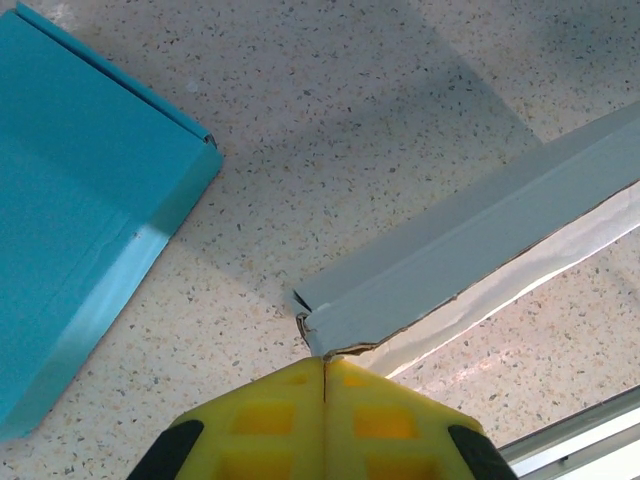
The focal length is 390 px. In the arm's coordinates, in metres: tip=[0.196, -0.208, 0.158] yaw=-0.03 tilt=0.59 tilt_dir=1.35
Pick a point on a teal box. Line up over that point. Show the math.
Teal box: at (105, 167)
Going straight down, the gripper lands at: (296, 320)
Gap right in the picture ≈ -0.105 m
Gap up in the picture ≈ 0.083 m
Picture right, in the arm's axes = (cos(yaw), sin(yaw)) = (cos(-0.03), sin(-0.03)) = (1.000, -0.030)
Picture up, in the arm's axes = (-sin(yaw), cos(yaw)) = (0.030, 1.000)
Move = gap right × picture right + gap up × picture up = -0.105 × (1.000, -0.030) + 0.083 × (0.030, 1.000) = (-0.103, 0.086) m
Goal = tip + move = (0.196, -0.208) + (-0.103, 0.086) = (0.093, -0.122) m
Length of the move = √((-0.103)² + 0.086²) = 0.134 m
Lined up already (within 0.02 m)? 0.134 ≥ 0.02, so no
